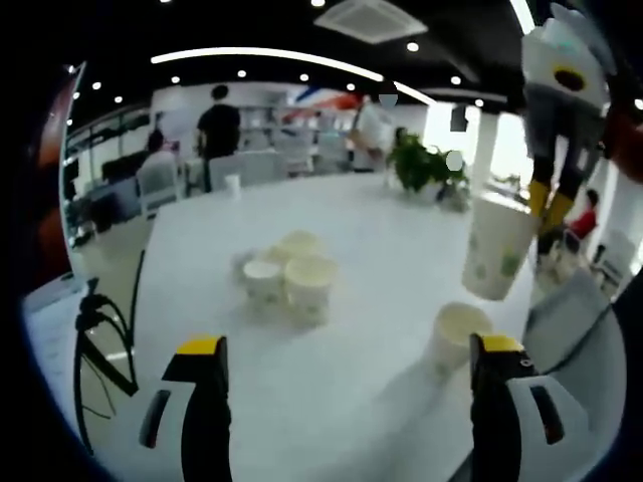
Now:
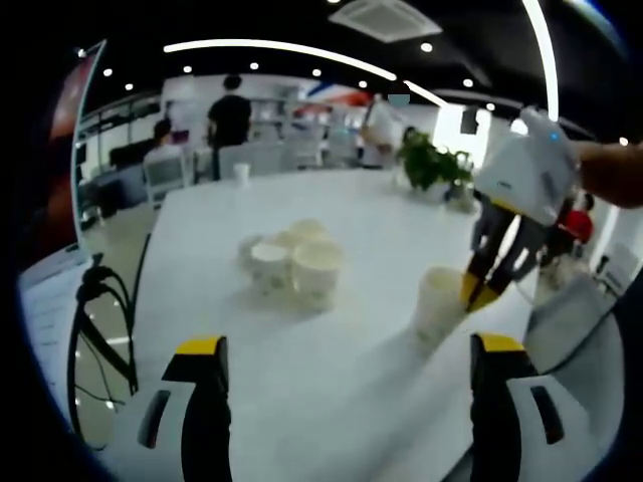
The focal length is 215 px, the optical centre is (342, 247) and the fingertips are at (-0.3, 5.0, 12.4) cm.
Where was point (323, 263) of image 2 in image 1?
[316, 278]
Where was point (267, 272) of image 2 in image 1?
[261, 289]
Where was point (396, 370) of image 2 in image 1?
[397, 381]
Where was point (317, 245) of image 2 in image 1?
[309, 259]
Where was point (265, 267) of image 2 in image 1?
[259, 285]
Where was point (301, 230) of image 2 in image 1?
[293, 244]
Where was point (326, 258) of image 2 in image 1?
[318, 273]
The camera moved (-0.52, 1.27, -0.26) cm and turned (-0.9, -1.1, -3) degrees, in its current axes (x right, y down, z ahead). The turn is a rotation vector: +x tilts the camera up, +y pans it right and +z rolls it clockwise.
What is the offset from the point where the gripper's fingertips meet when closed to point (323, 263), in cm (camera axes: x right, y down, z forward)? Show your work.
Match in image 1: (316, 278)
Lens distortion: small
Without the rotation = (316, 278) rotated by (0.9, 1.1, 3) degrees = (319, 273)
Parallax in y = 273 - 263 = 10 px
Pixels from centre = 273 - 247 = 26 px
Depth = (focal length * move down - pixels from centre * move ahead) / parallax = (215 * 1.27 - 26 * (-0.26)) / 10 = (273.05 - (-6.76)) / 10 = 279.81 / 10 = 28.0 cm
Right of the camera = (x - centre x) * depth / focal length = (323 - 342) * 28.0 / 215 = -2.5 cm
Down from the camera = (y - centre y) * depth / focal length = (263 - 247) * 28.0 / 215 = 2.1 cm
From the fingertips = (right, down, depth) - fingertips = (-2.5, 2.1, 28.0) - (-0.3, 5.0, 12.4) = (-2.2, -2.9, 15.6) cm
If I closed now, would that point be between the fingertips? no
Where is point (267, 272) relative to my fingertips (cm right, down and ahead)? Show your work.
Match in image 1: (261, 289)
Lens distortion: small
Without the rotation = (261, 289) rotated by (0.9, 1.1, 3) degrees = (264, 281)
Parallax in y = 281 - 272 = 9 px, too small to triangulate
Estimated depth ~ 26.9 cm
Right of the camera ~ -9.8 cm
Down from the camera ~ 3.3 cm
From the fingertips = (right, down, depth) - fingertips = (-9.8, 3.3, 26.9) - (-0.3, 5.0, 12.4) = (-9.5, -1.7, 14.5) cm
If I closed now, would that point be between the fingertips? no
